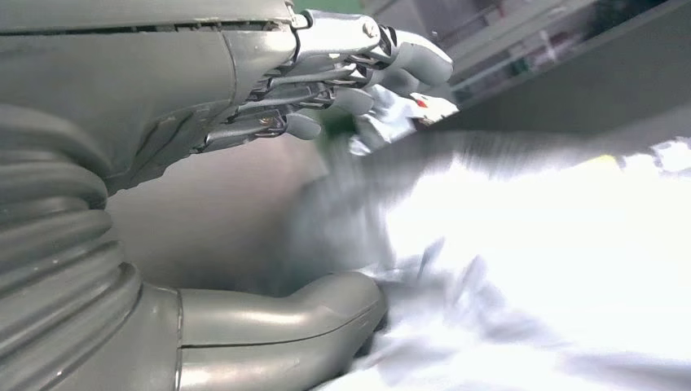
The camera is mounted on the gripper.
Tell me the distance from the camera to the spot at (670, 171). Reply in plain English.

Looks like 18.9 cm.

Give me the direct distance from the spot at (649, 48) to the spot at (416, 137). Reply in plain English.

Close to 13.6 cm.

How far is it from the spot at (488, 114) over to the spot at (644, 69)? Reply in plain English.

~8.0 cm

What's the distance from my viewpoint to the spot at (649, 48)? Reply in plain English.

Roughly 18.1 cm from the viewpoint.

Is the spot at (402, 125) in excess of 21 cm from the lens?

Yes

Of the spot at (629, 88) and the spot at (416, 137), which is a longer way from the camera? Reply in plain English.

The more distant is the spot at (416, 137).

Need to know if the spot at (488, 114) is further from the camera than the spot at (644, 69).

Yes

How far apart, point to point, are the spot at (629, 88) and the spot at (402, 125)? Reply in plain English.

Close to 27.5 cm.

